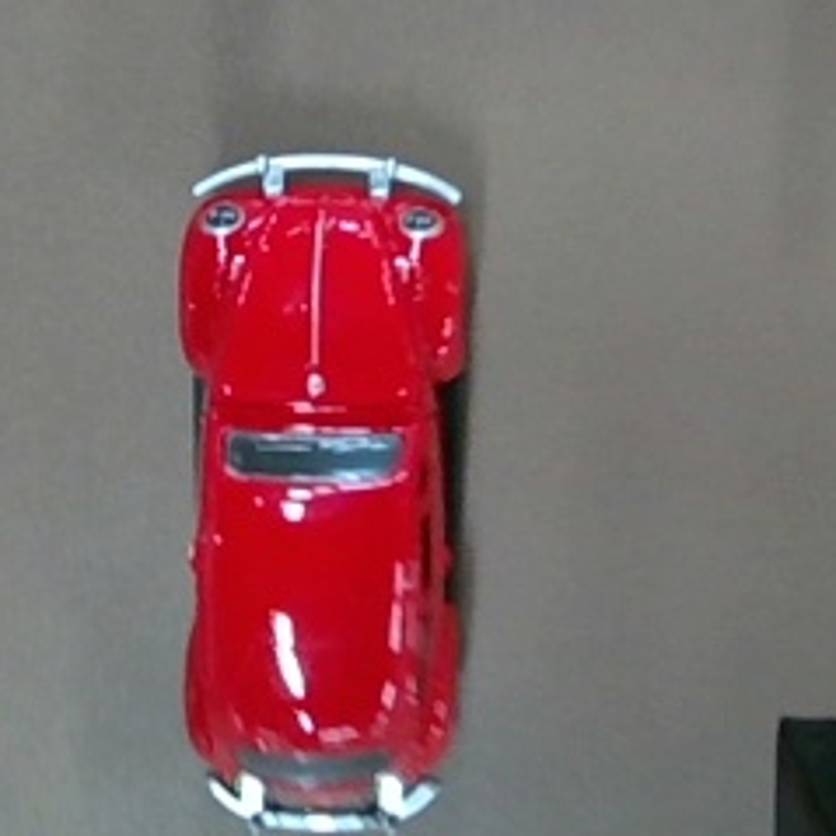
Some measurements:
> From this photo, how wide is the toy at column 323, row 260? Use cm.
3.8
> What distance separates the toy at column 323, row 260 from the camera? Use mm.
207
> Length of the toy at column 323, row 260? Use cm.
11.6
